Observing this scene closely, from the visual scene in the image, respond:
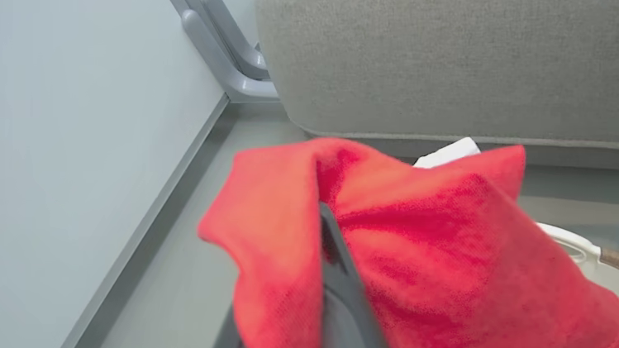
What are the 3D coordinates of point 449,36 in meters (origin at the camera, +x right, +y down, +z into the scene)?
(0.121, -0.119, 0.360)

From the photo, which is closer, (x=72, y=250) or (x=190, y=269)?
(x=72, y=250)

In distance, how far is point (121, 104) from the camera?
542mm

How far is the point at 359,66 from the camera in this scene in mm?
416

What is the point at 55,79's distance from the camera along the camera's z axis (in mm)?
460

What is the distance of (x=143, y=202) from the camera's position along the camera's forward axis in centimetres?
58.7

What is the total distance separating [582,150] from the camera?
0.405 meters

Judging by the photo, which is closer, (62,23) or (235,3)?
(62,23)

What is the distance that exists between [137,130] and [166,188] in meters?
0.105

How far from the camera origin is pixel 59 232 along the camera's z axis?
476 mm

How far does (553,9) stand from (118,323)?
63.0 centimetres

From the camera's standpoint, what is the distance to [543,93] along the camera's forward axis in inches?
14.51

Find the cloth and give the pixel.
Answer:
(464,320)

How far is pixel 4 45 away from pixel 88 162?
158 millimetres

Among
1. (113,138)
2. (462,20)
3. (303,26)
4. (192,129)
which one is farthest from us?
(192,129)

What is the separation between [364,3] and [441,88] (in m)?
0.109

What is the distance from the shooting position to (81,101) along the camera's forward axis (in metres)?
0.490

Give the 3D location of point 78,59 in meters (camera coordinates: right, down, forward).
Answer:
(-0.282, -0.140, 0.483)
